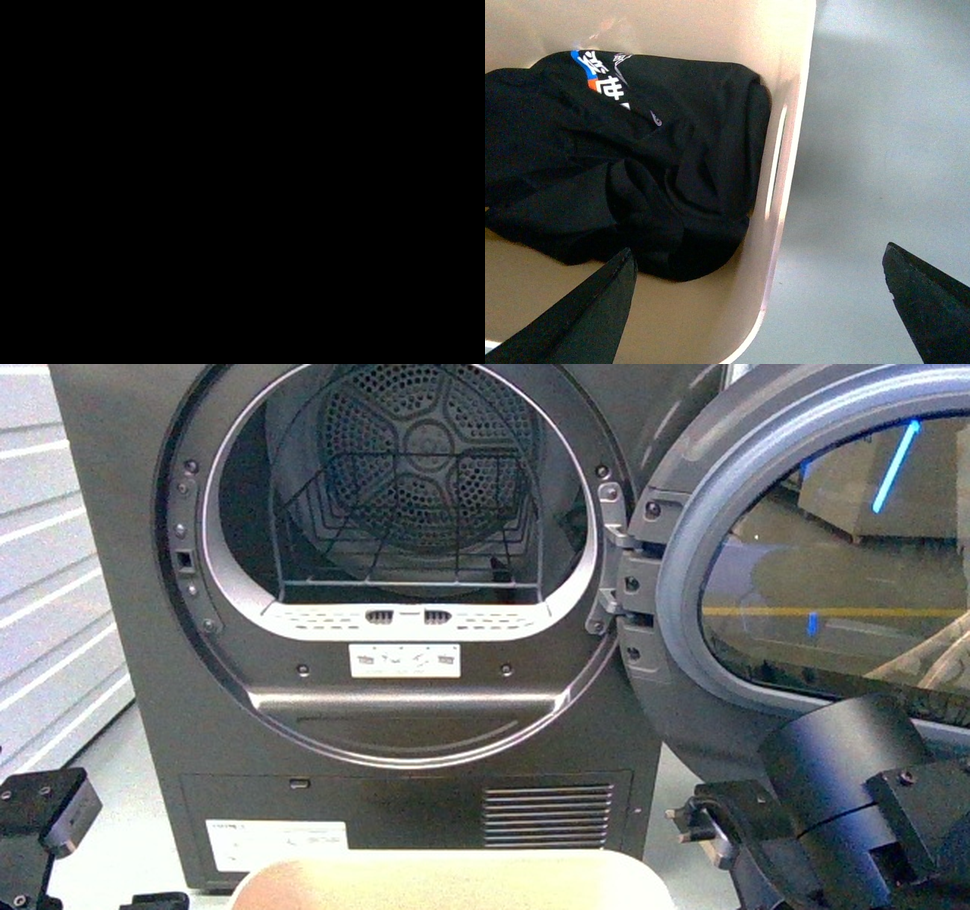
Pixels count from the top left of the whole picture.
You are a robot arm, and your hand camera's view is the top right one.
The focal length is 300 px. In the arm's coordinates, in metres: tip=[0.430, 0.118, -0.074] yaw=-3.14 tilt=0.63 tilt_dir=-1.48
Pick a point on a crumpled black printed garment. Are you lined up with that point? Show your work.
Crumpled black printed garment: at (637, 174)
Where the gripper would land if it went straight down: (747, 230)
Gap right in the image ≈ -0.119 m
Gap up in the image ≈ 0.056 m
Image right, in the arm's axes = (cos(yaw), sin(yaw)) = (cos(-3.14), sin(-3.14)) = (-1.000, -0.002)
Image up, in the arm's axes = (-sin(yaw), cos(yaw)) = (0.002, -1.000)
Move = gap right * image right + gap up * image up = -0.119 * (-1.000, -0.002) + 0.056 * (0.002, -1.000) = (0.119, -0.056) m
Target = tip + move = (0.430, 0.118) + (0.119, -0.056) = (0.549, 0.062) m
Length of the move = sqrt(0.119^2 + (-0.056)^2) = 0.132 m
Lined up (within 0.02 m)? 0.132 >= 0.02, so no
